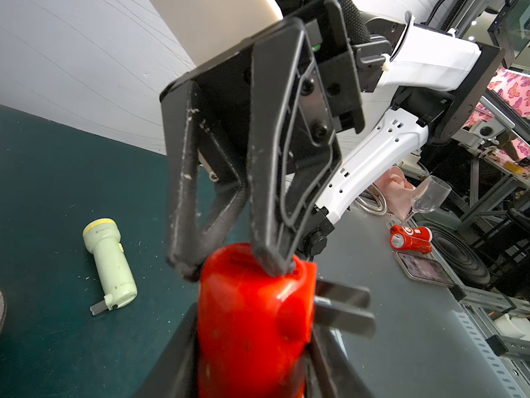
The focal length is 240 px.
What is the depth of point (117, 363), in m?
0.279
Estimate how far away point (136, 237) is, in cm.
41.2
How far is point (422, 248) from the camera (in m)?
0.663
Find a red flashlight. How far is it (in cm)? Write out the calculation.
Position in the image: (245, 300)
Edge pixels: (198, 321), (311, 328)
Apparent span = √((311 − 198)² + (328 − 321)²) = 113 px
True span ≈ 3.4 cm
Distance = focal length × true span ÷ apparent span = 240 × 3.4 ÷ 113 = 7.2 cm
